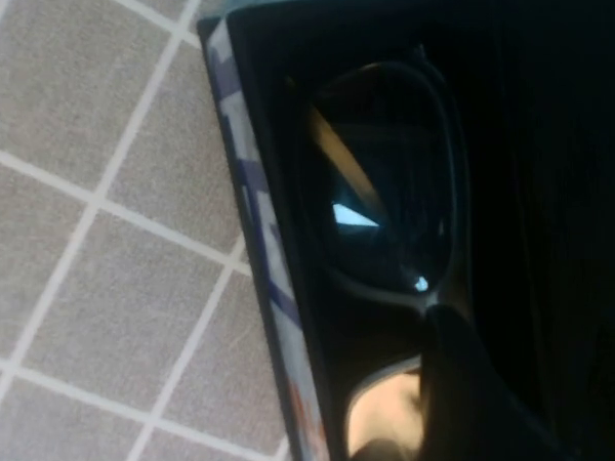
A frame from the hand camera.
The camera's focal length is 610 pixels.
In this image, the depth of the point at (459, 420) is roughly 7.9 cm.
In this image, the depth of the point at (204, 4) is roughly 15.5 cm.
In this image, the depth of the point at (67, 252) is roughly 15.4 cm.
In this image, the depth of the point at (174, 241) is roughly 16.1 cm.
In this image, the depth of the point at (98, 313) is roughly 15.9 cm.
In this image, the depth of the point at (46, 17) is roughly 14.6 cm.
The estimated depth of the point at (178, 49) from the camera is 15.5 cm.
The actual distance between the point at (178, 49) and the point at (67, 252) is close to 5.8 cm.
